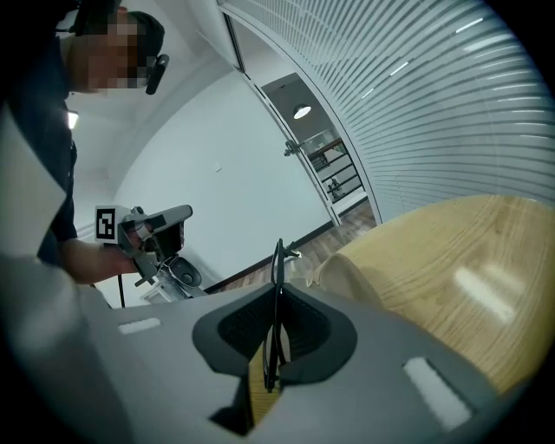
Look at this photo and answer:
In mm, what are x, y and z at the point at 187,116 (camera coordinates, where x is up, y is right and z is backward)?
(1341, -1182, -1228)

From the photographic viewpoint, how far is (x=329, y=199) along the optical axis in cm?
160.0

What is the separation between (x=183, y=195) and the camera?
5.081 feet

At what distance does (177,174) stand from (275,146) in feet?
4.449

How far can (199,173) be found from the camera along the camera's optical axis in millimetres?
1466

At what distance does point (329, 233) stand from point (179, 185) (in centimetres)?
211.1

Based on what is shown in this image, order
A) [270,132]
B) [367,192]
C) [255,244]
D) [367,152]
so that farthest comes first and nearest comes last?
[255,244], [270,132], [367,192], [367,152]

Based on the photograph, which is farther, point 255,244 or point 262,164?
point 255,244

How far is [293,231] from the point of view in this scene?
169.2 centimetres

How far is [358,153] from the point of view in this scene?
0.541 metres

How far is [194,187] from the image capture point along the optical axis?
152.0cm

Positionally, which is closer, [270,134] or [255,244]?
[270,134]

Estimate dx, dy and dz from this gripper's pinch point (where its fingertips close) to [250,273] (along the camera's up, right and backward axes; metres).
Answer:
(-0.768, -0.428, -1.779)

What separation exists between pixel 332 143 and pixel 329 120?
1332mm

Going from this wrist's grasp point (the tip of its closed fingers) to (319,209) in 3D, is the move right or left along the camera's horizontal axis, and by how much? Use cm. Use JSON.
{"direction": "right", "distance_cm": 52.0}

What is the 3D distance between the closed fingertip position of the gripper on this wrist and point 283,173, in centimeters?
148.9

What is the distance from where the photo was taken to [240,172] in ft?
4.812

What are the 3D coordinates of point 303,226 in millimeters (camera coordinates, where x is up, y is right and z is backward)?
(-91, 314, -1669)

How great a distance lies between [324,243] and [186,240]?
1978 millimetres

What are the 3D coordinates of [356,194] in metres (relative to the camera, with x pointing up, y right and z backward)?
(0.390, 1.212, -1.840)

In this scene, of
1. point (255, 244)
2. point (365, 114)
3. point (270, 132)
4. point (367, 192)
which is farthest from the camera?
point (255, 244)

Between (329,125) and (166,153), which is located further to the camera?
(329,125)

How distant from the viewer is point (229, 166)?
4.747ft

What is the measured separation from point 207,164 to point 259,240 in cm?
119.0

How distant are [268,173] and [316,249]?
106.5cm

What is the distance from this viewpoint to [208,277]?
197.0cm

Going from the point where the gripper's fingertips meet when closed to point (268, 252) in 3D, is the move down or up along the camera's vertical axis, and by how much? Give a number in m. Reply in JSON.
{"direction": "down", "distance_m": 0.409}
